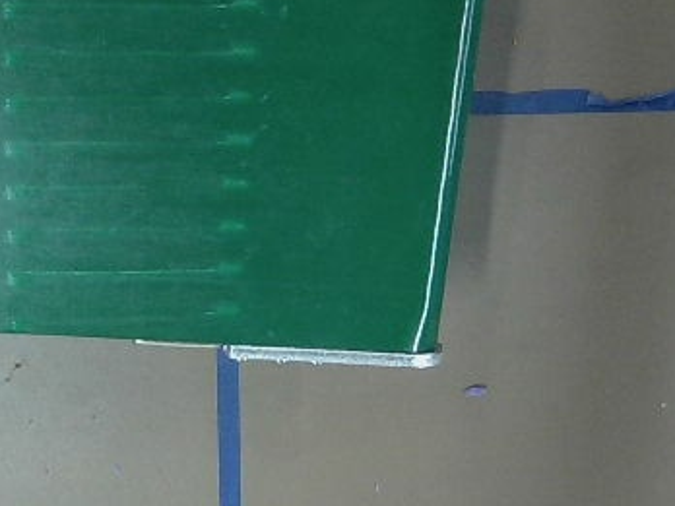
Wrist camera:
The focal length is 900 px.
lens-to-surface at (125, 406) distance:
0.402 metres
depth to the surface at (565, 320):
0.420 metres
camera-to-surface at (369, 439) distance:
0.424 metres
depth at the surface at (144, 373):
0.399 metres
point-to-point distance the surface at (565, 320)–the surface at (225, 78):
0.207 metres
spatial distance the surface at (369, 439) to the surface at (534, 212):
0.129 metres
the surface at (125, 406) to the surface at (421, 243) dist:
0.166 metres
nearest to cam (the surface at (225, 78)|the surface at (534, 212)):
the surface at (225, 78)
